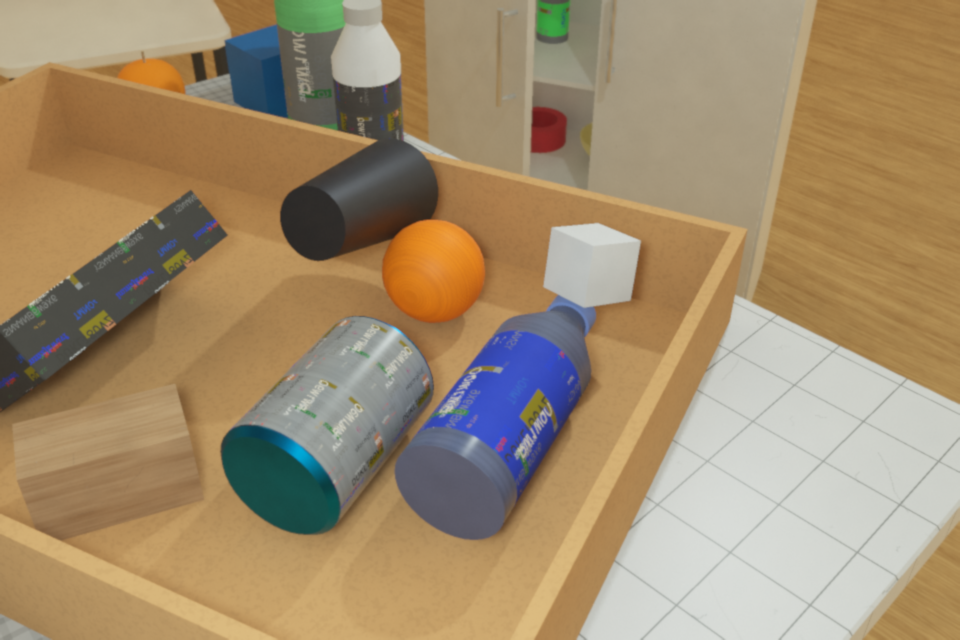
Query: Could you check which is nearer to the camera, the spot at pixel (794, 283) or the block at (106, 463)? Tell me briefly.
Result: The block at (106, 463) is closer to the camera.
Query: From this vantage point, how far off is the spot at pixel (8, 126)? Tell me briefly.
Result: The spot at pixel (8, 126) sits about 839mm away.
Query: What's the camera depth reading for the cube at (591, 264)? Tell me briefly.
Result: Depth: 614mm.
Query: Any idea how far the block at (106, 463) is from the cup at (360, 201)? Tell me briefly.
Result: 217mm or so.
